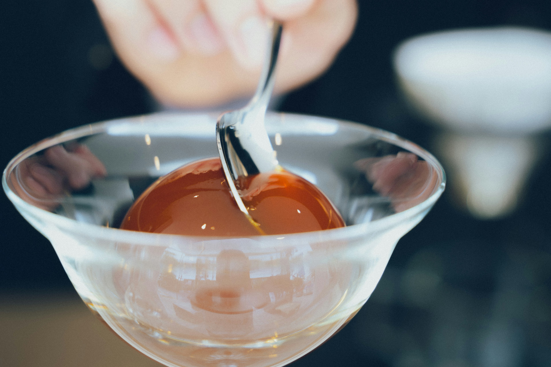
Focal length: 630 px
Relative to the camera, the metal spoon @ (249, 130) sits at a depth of 0.19 meters.
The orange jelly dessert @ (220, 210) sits 0.16 meters from the camera.
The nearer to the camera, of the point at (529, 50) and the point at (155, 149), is the point at (155, 149).
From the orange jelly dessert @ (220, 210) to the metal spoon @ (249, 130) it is 0.03 meters.
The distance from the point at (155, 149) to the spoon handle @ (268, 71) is 0.05 meters.
